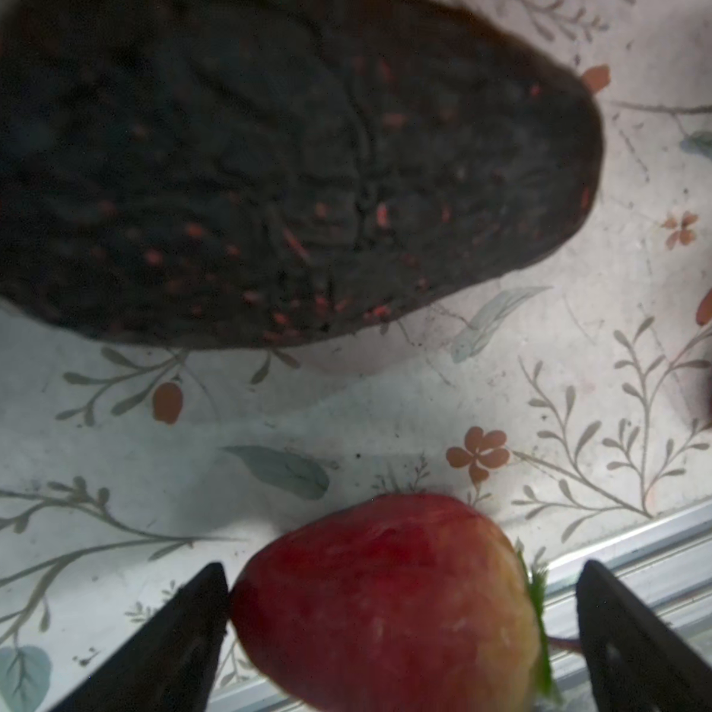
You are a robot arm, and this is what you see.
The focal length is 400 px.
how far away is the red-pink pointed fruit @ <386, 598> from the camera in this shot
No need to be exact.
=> 3 in
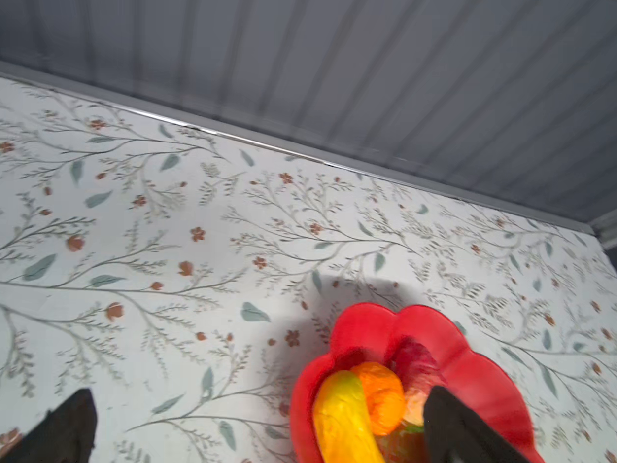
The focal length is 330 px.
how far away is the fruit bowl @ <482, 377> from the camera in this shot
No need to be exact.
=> 13 in
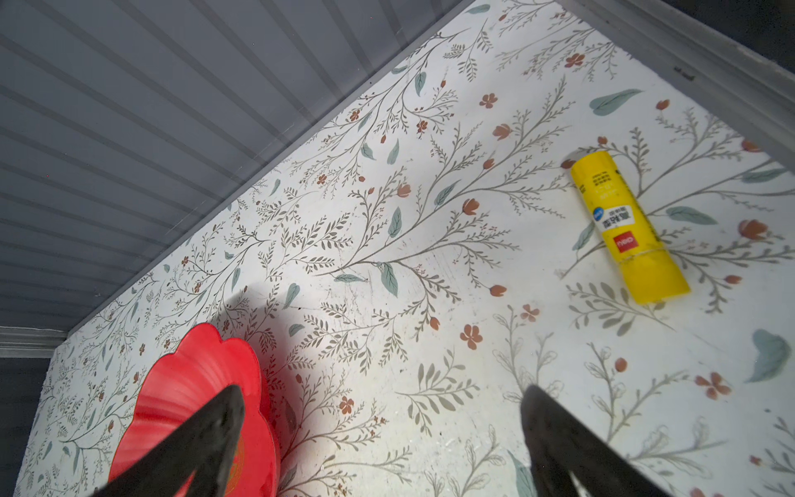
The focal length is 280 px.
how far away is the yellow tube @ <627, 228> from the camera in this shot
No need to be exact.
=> 7 in
